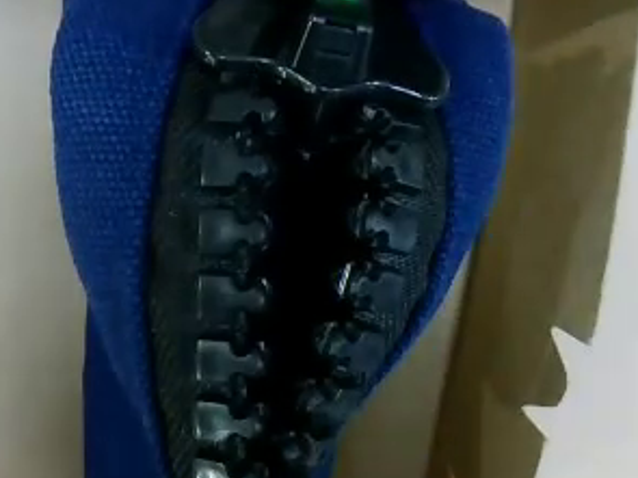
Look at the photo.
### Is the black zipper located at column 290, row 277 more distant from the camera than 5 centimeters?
Yep.

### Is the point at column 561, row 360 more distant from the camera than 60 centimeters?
Nope.

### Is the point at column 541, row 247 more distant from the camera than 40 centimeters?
Nope.

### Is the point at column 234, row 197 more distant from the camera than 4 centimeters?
Yep.

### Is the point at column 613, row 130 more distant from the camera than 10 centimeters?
Yep.

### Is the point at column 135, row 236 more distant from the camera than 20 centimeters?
Nope.

